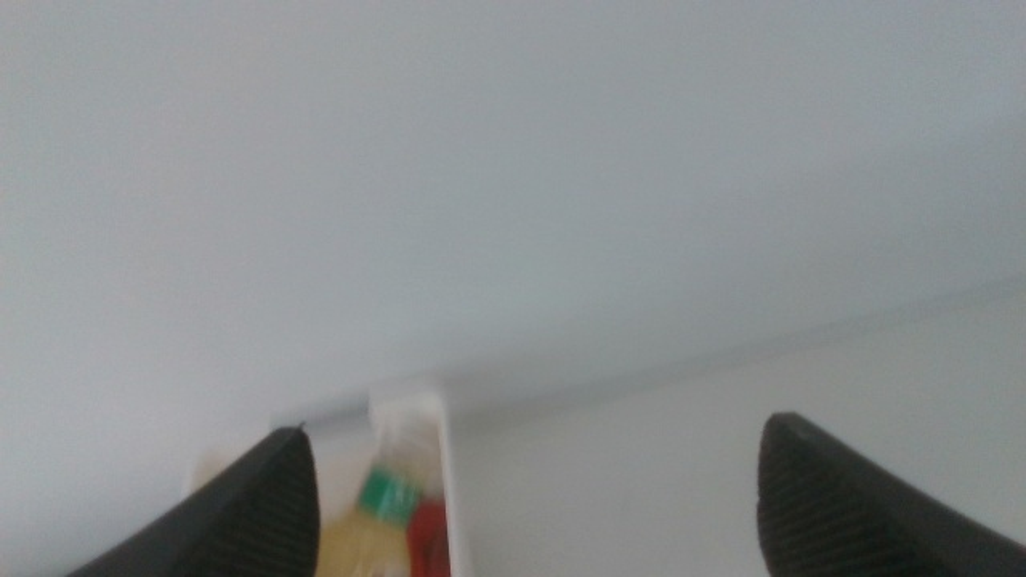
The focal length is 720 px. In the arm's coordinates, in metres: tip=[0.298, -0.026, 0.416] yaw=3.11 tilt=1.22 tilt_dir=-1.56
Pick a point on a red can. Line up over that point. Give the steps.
Red can: pixel (427, 537)
Going straight down, the gripper lands: below the picture
Gap right in the picture ≈ -0.110 m
Gap up in the picture ≈ 0.201 m
Picture right, in the arm's axes = (cos(yaw), sin(yaw)) = (cos(3.11), sin(3.11)) = (-1.000, 0.032)
Picture up, in the arm's axes = (-sin(yaw), cos(yaw)) = (-0.032, -1.000)
Move = gap right × picture right + gap up × picture up = -0.110 × (-1.000, 0.032) + 0.201 × (-0.032, -1.000) = (0.104, -0.205) m
Goal = tip + move = (0.298, -0.026) + (0.104, -0.205) = (0.402, -0.231) m
Distance to move = √(0.104² + (-0.205)²) = 0.230 m
Already lined up (within 0.02 m)? 0.230 ≥ 0.02, so no
